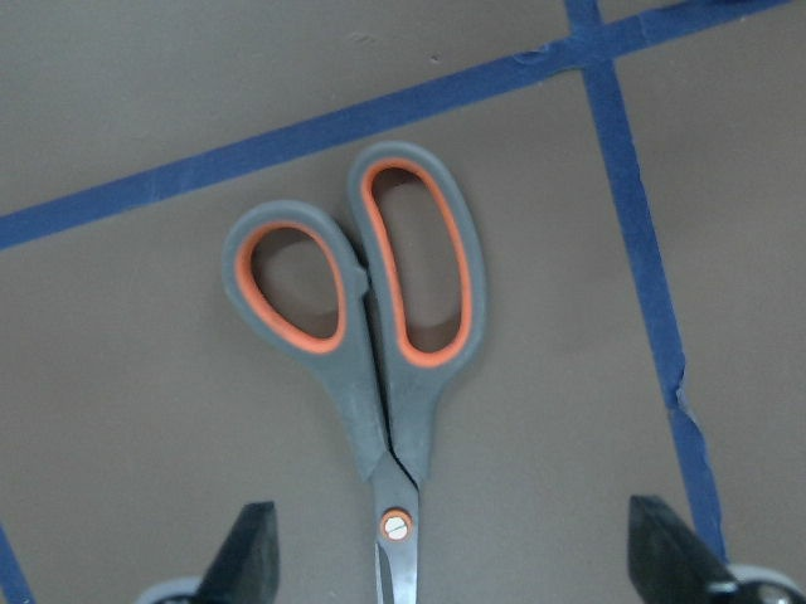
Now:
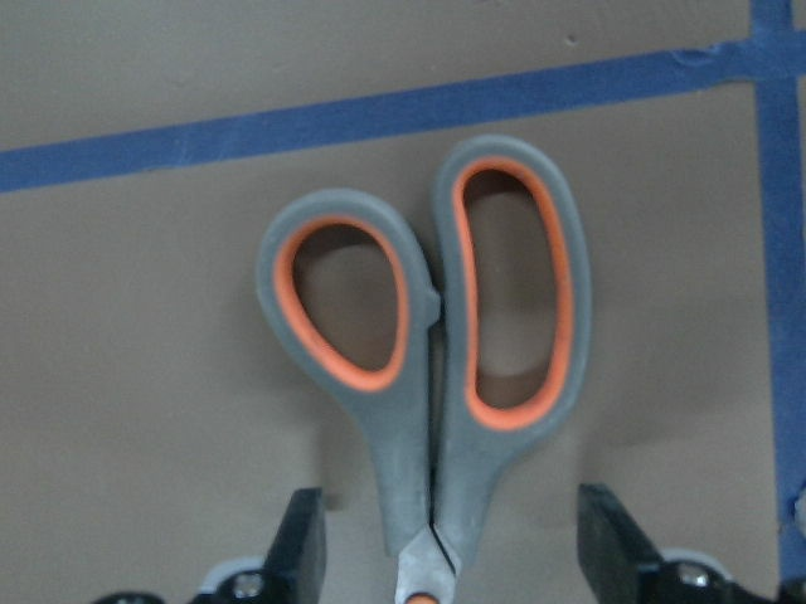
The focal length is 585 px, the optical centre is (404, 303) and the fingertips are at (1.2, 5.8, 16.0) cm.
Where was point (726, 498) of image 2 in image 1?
[622, 395]
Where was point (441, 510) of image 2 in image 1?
[396, 437]
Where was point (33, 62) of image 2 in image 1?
[24, 142]
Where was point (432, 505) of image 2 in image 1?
[389, 434]
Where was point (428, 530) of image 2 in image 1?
[389, 455]
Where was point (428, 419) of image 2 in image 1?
[375, 368]
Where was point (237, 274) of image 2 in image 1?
[208, 280]
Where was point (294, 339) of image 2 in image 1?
[259, 322]
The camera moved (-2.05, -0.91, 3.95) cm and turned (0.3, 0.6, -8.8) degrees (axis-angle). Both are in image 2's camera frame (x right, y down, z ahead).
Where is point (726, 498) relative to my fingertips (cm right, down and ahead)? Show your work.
Match in image 1: (622, 395)
Lens distortion: small
With the camera's turn undone = (622, 395) rotated by (-0.3, -0.6, 8.8) degrees = (598, 430)
Shift in x = 598 - 726 = -128 px
Pixels from centre = 598 - 404 = 194 px
Depth = (focal length · move right - pixels from centre · move ahead) / shift = (585 · (-2.05) - 194 · 3.95) / (-128) = (-1199.25 - 766.3) / (-128) = -1965.55 / (-128) = 15.4 cm
Right of the camera = (x - centre x) · depth / focal length = (726 - 404) · 15.4 / 585 = 8.5 cm
Down from the camera = (y - centre y) · depth / focal length = (498 - 303) · 15.4 / 585 = 5.1 cm
From the fingertips = (right, down, depth) - fingertips = (8.5, 5.1, 15.4) - (1.2, 5.8, 16.0) = (7.3, -0.7, -0.6) cm
Between the fingers? no
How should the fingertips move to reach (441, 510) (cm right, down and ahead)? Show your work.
Match in image 1: (396, 437)
Lens distortion: small
With the camera's turn undone = (396, 437) rotated by (-0.3, -0.6, 8.8) degrees = (369, 437)
Shift in y = 437 - 510 = -73 px
Pixels from centre = 437 - 303 = 134 px
Depth = (focal length · move down - pixels from centre · move ahead) / shift = (585 · (-0.91) - 134 · 3.95) / (-73) = (-532.35 - 529.3) / (-73) = -1061.65 / (-73) = 14.5 cm
Right of the camera = (x - centre x) · depth / focal length = (441 - 404) · 14.5 / 585 = 0.9 cm
Down from the camera = (y - centre y) · depth / focal length = (510 - 303) · 14.5 / 585 = 5.1 cm
From the fingertips = (right, down, depth) - fingertips = (0.9, 5.1, 14.5) - (1.2, 5.8, 16.0) = (-0.3, -0.7, -1.5) cm
Between the fingers? yes
